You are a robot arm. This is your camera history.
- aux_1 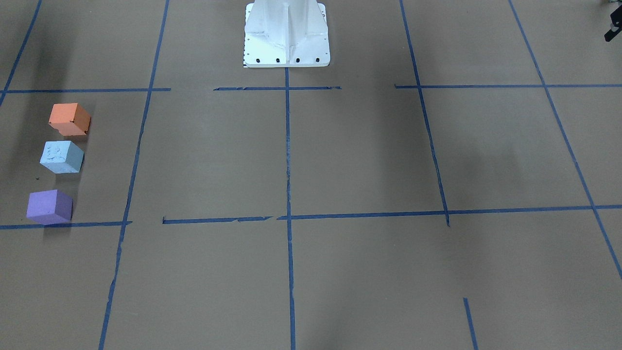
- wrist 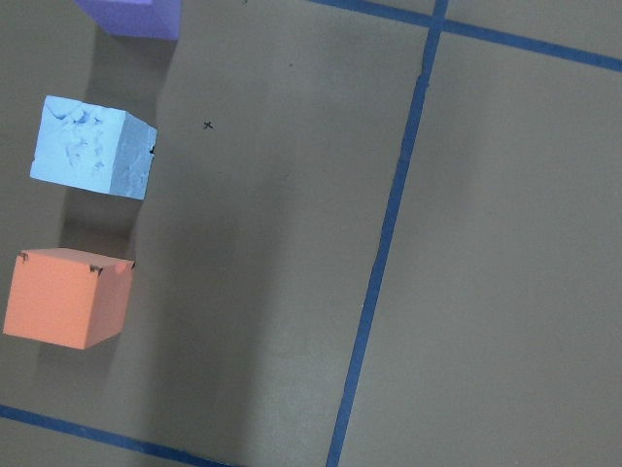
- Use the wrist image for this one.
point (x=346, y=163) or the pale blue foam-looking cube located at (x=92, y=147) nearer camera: The pale blue foam-looking cube located at (x=92, y=147).
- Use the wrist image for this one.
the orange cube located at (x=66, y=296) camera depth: 312 millimeters.
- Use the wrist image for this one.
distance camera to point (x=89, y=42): 373 millimeters.
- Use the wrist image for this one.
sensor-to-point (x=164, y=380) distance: 373 millimeters.
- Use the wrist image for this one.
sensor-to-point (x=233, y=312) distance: 373 millimeters.
